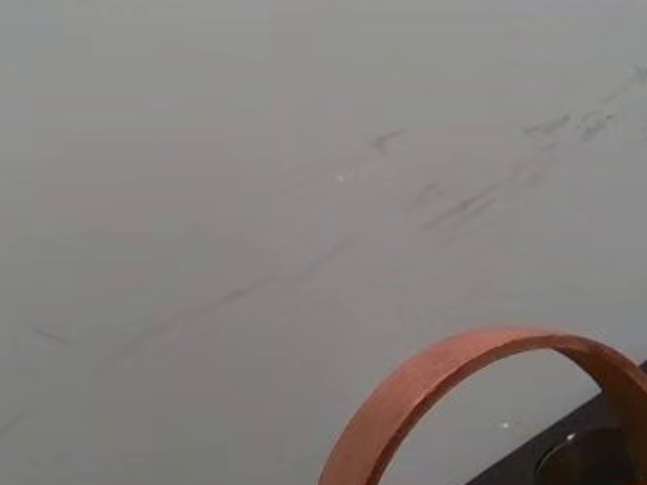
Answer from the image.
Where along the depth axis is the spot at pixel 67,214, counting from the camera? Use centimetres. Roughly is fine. 34 centimetres
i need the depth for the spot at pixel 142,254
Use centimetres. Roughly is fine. 35 centimetres
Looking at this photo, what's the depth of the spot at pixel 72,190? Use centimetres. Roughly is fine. 34 centimetres
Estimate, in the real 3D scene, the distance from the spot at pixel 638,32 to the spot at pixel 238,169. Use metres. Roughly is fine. 0.27 metres
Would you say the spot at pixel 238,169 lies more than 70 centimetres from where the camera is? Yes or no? no
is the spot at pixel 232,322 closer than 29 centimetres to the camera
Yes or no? no
